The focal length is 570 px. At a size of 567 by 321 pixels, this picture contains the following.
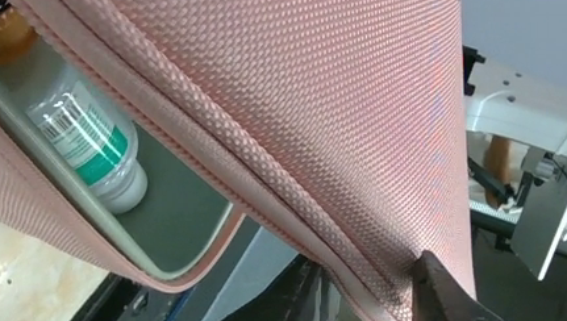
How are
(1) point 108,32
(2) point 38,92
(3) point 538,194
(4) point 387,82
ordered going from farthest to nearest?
(3) point 538,194
(2) point 38,92
(4) point 387,82
(1) point 108,32

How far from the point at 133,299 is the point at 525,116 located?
39.8 centimetres

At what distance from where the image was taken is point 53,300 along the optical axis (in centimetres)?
31.5

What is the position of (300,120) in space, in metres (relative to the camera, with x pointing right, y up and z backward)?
(0.004, 0.008, -0.117)

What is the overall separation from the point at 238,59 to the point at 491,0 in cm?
82.4

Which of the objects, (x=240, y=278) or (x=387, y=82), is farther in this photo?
(x=240, y=278)

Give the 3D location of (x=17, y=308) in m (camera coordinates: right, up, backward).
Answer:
(-0.127, -0.072, -0.291)

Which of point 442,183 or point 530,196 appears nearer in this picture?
point 442,183

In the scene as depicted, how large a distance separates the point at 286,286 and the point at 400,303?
0.132ft

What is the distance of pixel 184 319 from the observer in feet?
1.538

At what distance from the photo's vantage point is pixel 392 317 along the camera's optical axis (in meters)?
0.140

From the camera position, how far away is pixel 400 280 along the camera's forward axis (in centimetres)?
13.9

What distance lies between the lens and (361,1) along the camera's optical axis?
5.10 inches

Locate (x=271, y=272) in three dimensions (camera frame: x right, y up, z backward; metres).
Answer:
(-0.012, -0.133, -0.674)

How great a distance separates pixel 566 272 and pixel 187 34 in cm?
633.9

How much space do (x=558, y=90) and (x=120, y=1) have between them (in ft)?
1.799

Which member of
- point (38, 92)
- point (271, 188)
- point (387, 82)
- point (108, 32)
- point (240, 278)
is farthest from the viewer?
point (240, 278)

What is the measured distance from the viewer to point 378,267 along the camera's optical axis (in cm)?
13.4

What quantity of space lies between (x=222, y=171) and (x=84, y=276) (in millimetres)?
253

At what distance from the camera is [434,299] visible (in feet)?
0.343

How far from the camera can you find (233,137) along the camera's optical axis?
0.105 meters

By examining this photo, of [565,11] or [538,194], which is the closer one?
[565,11]

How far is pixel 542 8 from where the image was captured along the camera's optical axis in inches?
31.45
